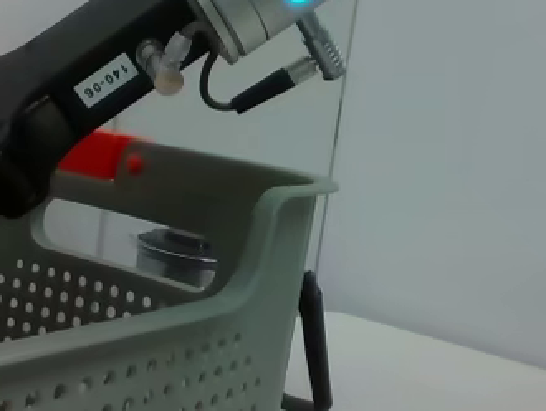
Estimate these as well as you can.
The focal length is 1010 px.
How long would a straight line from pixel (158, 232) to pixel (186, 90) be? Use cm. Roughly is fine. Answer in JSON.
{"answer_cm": 15}

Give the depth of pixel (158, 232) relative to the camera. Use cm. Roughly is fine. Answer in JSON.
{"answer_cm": 64}

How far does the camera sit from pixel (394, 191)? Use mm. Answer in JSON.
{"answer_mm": 979}

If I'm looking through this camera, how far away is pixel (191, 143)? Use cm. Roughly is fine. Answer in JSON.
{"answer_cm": 77}

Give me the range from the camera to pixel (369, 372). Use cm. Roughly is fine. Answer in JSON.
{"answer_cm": 82}

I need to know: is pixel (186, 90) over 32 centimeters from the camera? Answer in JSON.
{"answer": true}

